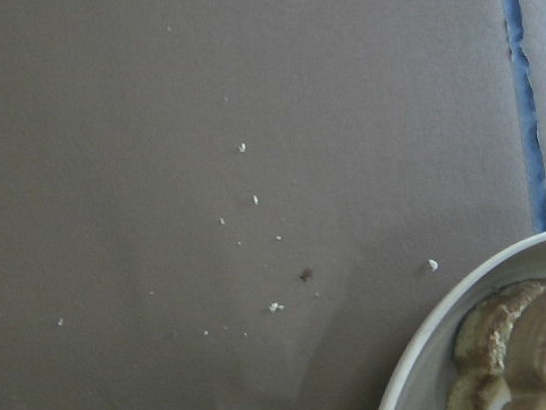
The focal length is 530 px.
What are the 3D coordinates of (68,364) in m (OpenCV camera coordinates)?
(-0.063, 0.049, 0.166)

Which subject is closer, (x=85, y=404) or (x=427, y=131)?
(x=85, y=404)

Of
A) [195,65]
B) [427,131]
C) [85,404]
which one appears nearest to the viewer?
[85,404]

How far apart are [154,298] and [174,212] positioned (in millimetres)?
29

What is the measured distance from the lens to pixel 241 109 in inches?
7.58

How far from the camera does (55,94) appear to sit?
0.575 ft

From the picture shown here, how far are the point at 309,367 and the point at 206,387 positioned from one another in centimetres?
3.7

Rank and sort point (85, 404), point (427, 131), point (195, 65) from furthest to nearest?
point (427, 131)
point (195, 65)
point (85, 404)

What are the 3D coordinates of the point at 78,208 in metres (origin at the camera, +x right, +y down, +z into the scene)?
(-0.062, 0.001, 0.173)

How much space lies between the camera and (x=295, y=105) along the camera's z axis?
19.9cm

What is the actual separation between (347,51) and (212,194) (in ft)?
0.261

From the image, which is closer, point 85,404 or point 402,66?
point 85,404

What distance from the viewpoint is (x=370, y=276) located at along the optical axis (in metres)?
0.199

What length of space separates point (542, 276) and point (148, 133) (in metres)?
0.156

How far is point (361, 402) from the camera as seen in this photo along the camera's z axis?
191mm

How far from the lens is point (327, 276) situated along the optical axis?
194 mm

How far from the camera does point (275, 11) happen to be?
0.660ft

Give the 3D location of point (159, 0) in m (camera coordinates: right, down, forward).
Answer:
(-0.040, -0.072, 0.189)

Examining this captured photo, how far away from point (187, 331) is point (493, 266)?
4.25 inches

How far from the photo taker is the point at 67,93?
17.6cm

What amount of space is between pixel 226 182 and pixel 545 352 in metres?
0.114

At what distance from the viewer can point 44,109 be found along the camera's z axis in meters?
0.174

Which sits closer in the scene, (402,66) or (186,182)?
(186,182)
